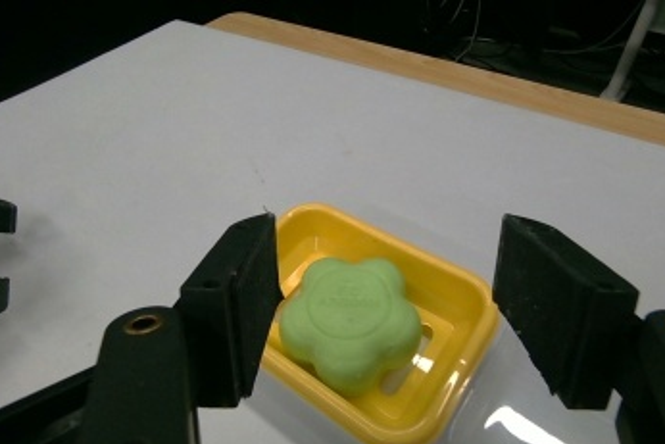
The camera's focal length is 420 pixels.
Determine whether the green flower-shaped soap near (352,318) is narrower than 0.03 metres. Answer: no
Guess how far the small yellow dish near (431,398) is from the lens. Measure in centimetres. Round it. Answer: 17 centimetres
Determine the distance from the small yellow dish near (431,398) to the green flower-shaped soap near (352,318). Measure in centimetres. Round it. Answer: 5 centimetres
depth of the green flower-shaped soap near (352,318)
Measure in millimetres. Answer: 182 millimetres
